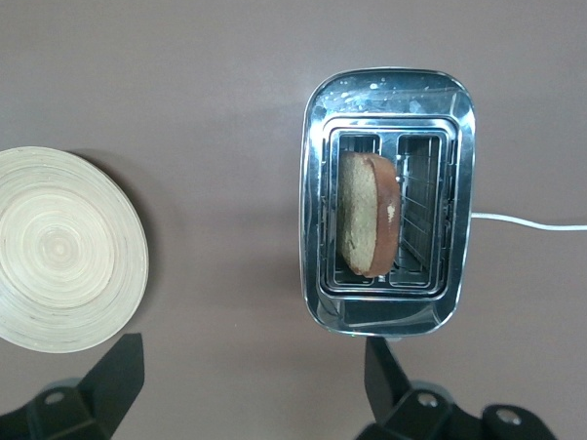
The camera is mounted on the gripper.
I need to know whether the toaster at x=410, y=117 is less than 5 inches from the hand's fingertips. Return JSON.

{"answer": false}

Forward gap along the approach axis between gripper tips and the bread in inches? Return JSON.

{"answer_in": 6.0}

how far left-right is the bread relative to the hand
Give it in inches. Return JSON. Use signs: + is right.

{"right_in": 3.2}

